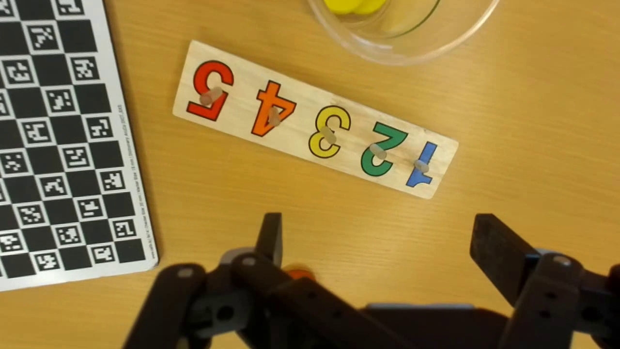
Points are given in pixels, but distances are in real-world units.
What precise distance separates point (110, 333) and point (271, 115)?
9.73 inches

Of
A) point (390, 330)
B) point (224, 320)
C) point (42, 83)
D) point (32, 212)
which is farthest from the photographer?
point (32, 212)

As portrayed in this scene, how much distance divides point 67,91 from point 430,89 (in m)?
0.261

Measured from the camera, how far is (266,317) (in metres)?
0.098

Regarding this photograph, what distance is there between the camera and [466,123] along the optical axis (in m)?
0.292

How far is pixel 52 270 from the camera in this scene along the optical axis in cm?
27.7

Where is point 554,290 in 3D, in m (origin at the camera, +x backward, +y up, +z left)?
(-0.093, -0.030, -0.064)

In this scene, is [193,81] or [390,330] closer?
[390,330]

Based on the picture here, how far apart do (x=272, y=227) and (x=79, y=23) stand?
7.85 inches

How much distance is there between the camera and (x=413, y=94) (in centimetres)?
27.8

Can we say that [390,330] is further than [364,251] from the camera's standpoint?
No

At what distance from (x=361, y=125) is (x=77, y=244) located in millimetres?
236

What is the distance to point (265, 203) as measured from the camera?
0.295m

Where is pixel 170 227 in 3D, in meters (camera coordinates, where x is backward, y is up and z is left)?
(-0.291, -0.042, 0.116)

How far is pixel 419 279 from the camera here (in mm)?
340

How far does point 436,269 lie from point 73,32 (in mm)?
345

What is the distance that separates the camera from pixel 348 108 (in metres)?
0.264

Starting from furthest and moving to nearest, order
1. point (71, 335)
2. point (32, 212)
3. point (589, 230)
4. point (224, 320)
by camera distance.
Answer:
point (589, 230)
point (71, 335)
point (32, 212)
point (224, 320)

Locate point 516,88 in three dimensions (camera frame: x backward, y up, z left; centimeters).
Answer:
(-28.6, 7.1, -16.5)

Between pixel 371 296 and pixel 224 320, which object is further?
pixel 371 296

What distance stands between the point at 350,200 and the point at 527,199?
0.164m

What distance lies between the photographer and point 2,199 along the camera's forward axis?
0.253 meters

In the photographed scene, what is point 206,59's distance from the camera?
0.241 metres
